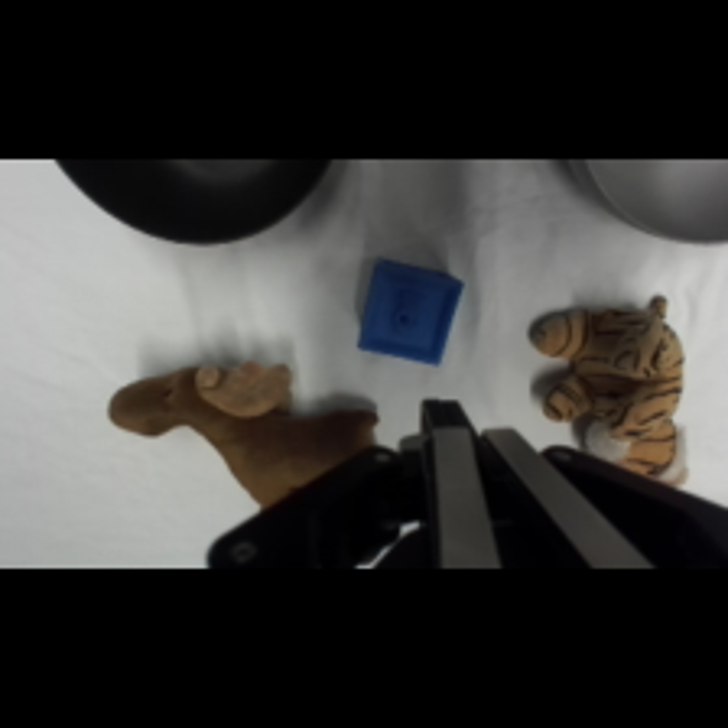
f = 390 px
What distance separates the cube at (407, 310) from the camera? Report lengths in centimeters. It's roughly 25.1 cm from the lens.
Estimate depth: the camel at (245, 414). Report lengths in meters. It's about 0.263 m away.
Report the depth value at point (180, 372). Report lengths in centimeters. 28.2 cm.
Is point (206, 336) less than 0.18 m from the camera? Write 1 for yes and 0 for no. 0
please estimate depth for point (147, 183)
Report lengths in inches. I'd say 10.0 in.
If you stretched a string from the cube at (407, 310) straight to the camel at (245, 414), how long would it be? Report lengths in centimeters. Close to 12.8 cm.
